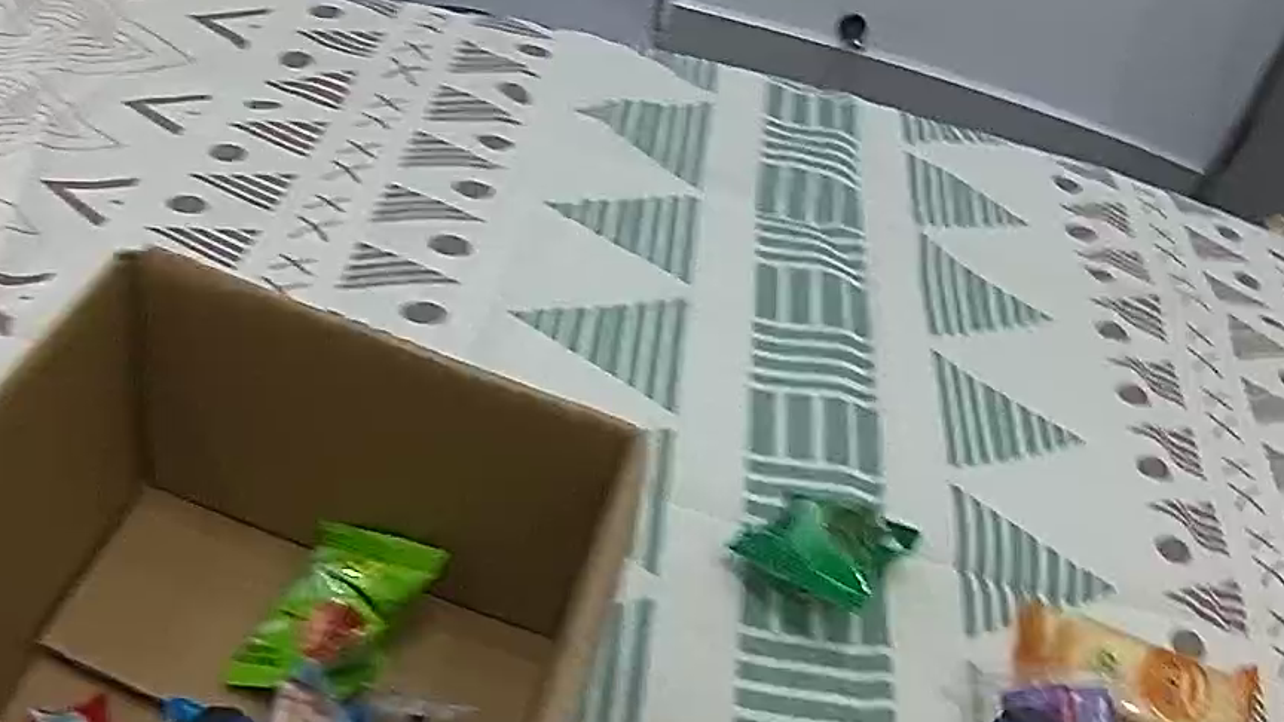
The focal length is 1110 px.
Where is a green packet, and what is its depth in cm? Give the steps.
Pixel: (335, 618)
Endpoints: (290, 587), (379, 645)
Apparent size = sqrt((379 - 290)**2 + (645 - 587)**2) = 106 px
Physical size ~ 2.9 cm
Distance from the camera = focal length * physical size / apparent size = 1110 * 2.9 / 106 = 30.4 cm
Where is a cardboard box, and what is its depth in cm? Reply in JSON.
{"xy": [144, 477], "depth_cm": 32.6}
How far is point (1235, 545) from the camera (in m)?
0.436
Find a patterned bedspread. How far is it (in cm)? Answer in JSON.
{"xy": [1127, 404], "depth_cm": 48.0}
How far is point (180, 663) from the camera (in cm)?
29.2
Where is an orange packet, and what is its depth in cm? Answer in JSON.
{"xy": [1168, 693], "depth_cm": 35.0}
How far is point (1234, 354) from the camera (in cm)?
53.0
